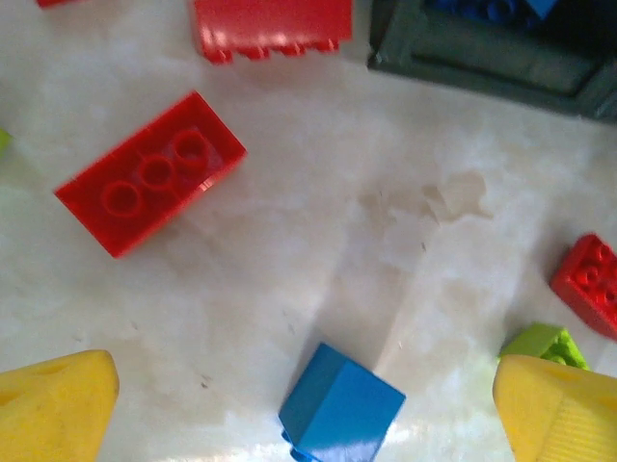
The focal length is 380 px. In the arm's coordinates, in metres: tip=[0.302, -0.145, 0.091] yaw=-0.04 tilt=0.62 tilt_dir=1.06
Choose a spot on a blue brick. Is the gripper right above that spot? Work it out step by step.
Blue brick: at (337, 414)
Going straight down, the gripper lands at: (251, 326)
Gap right in the picture ≈ 0.029 m
Gap up in the picture ≈ -0.031 m
Picture right, in the arm's axes = (cos(yaw), sin(yaw)) = (cos(-0.04), sin(-0.04)) = (0.999, -0.040)
Picture up, in the arm's axes = (-sin(yaw), cos(yaw)) = (0.040, 0.999)
Move = gap right * picture right + gap up * picture up = 0.029 * (0.999, -0.040) + (-0.031) * (0.040, 0.999) = (0.028, -0.032) m
Goal = tip + move = (0.302, -0.145) + (0.028, -0.032) = (0.330, -0.177) m
Length of the move = sqrt(0.028^2 + (-0.032)^2) = 0.043 m
Lined up (within 0.02 m)? 0.043 >= 0.02, so no
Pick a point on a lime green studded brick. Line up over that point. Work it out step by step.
Lime green studded brick: at (543, 341)
Going straight down, the gripper lands at: (251, 326)
Gap right in the picture ≈ 0.145 m
Gap up in the picture ≈ -0.011 m
Picture right, in the arm's axes = (cos(yaw), sin(yaw)) = (cos(-0.04), sin(-0.04)) = (0.999, -0.040)
Picture up, in the arm's axes = (-sin(yaw), cos(yaw)) = (0.040, 0.999)
Move = gap right * picture right + gap up * picture up = 0.145 * (0.999, -0.040) + (-0.011) * (0.040, 0.999) = (0.144, -0.017) m
Goal = tip + move = (0.302, -0.145) + (0.144, -0.017) = (0.446, -0.162) m
Length of the move = sqrt(0.144^2 + (-0.017)^2) = 0.145 m
Lined up already (within 0.02 m)? 0.145 >= 0.02, so no
